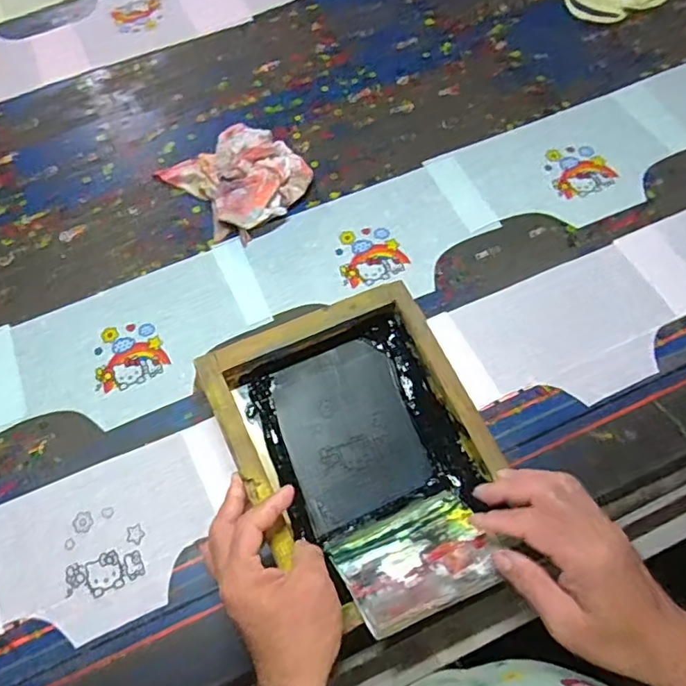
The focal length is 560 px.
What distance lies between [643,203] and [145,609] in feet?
2.307

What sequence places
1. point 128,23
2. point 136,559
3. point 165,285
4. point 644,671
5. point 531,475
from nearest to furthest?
point 644,671 → point 531,475 → point 136,559 → point 165,285 → point 128,23

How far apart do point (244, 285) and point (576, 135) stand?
1.524ft

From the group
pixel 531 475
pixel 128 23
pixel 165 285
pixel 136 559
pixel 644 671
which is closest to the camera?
pixel 644 671

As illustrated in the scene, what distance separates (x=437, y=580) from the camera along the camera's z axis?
1.441 ft

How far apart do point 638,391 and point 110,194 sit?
2.141 feet

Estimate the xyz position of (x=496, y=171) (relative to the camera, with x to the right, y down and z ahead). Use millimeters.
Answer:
(189, -212, 719)

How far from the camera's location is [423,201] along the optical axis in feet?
2.277

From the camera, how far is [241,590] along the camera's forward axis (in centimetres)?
39.7

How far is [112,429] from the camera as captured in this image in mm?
555

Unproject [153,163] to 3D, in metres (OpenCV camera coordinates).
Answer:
(-0.249, -0.233, 0.718)

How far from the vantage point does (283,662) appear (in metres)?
0.381

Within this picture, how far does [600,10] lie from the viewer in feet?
2.754

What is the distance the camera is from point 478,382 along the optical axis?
598mm

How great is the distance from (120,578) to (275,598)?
191mm

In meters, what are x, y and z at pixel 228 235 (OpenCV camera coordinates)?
(-0.139, -0.128, 0.666)

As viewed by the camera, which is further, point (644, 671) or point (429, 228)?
point (429, 228)

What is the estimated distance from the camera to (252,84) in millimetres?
790

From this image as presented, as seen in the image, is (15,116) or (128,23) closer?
(15,116)

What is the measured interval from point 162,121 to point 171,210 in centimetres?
15.3

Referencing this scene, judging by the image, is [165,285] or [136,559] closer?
[136,559]

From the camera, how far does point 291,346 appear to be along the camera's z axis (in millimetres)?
553

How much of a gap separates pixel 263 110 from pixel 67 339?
0.407 meters
